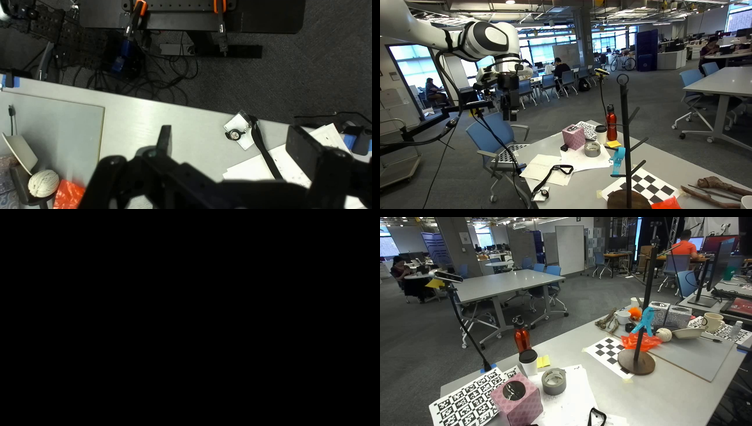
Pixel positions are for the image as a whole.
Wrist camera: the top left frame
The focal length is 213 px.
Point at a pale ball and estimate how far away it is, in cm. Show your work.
Pixel: (43, 183)
Endpoints: (39, 171), (48, 196)
Size in pixels = √((48 − 39)² + (196 − 171)²) = 27 px
True size ≈ 8.2 cm
Depth = focal length × true size ÷ size in pixels = 213 × 8.2 ÷ 27 = 64.7 cm
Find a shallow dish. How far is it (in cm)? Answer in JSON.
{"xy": [21, 150], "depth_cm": 63.6}
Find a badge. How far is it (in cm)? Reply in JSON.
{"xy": [238, 123], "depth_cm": 56.4}
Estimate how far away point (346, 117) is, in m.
1.160
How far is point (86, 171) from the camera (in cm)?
67.6
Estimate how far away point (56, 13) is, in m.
0.862
